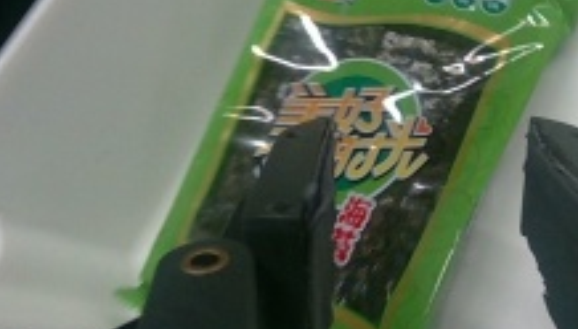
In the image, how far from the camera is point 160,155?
219mm

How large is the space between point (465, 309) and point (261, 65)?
0.346ft

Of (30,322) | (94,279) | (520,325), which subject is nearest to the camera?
(520,325)

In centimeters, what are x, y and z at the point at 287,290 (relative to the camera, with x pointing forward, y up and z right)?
(7.8, -1.7, 0.0)

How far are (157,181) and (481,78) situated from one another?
0.406 feet

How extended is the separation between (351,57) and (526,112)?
5.8 centimetres

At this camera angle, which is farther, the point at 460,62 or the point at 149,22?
the point at 149,22

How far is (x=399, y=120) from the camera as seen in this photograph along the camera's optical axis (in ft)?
0.551

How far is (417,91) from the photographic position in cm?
16.7

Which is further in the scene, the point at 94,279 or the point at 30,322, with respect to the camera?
the point at 94,279

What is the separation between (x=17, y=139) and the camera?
0.620 ft

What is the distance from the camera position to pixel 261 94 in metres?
0.200

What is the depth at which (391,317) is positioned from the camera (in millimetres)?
144

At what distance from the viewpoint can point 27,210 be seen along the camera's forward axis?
197mm

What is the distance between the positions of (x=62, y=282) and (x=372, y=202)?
0.106 metres

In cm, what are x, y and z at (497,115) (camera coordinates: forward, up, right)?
(15.1, 1.3, 5.7)

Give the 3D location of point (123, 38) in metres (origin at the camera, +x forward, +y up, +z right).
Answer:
(0.198, 0.042, -0.053)

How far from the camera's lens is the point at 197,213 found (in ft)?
0.654

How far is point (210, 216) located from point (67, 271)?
51 millimetres

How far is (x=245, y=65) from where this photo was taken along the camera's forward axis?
207 mm

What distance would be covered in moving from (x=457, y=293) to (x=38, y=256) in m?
0.132

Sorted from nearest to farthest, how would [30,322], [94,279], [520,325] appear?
[520,325] → [30,322] → [94,279]

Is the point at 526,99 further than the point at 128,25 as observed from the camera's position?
No
